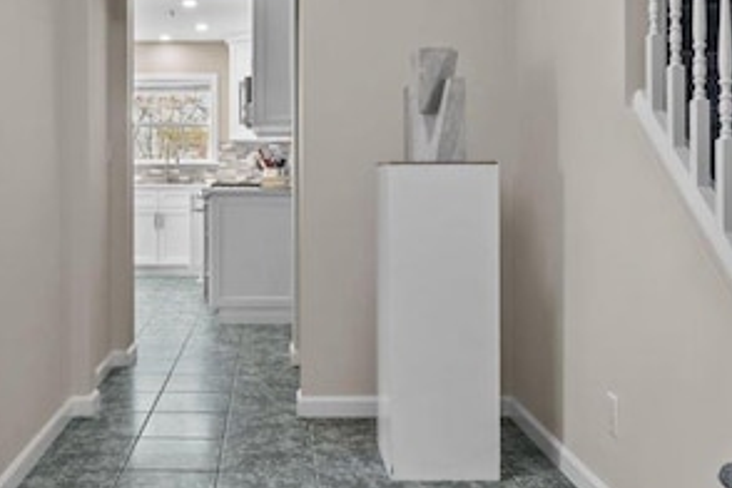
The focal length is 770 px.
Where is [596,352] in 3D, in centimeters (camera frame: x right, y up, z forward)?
(76, -35, 279)

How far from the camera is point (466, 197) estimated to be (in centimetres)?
288

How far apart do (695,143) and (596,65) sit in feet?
2.34

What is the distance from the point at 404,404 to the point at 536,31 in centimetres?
162

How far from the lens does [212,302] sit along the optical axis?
5.74m

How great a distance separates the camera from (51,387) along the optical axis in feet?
10.3

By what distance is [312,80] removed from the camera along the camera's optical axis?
3.47m

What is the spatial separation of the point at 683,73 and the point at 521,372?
5.56ft

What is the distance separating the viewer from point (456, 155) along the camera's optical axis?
9.68 feet

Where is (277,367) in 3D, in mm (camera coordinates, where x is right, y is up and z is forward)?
(-525, -697, 4497)

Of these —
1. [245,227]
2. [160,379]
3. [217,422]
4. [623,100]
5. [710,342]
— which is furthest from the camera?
[245,227]

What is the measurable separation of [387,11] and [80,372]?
2.17 meters

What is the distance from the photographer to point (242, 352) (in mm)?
4810

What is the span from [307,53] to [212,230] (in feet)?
8.33

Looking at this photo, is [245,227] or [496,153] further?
[245,227]

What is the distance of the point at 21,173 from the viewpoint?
269 cm

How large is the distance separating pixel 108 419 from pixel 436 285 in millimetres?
1647

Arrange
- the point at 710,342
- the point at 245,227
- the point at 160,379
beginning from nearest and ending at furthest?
1. the point at 710,342
2. the point at 160,379
3. the point at 245,227

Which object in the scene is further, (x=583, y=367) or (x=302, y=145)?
(x=302, y=145)

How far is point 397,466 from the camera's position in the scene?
2.93 metres

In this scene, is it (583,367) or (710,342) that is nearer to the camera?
(710,342)

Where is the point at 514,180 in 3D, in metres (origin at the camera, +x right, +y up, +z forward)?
(0.65, 0.30, 3.60)

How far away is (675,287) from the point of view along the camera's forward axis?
221cm
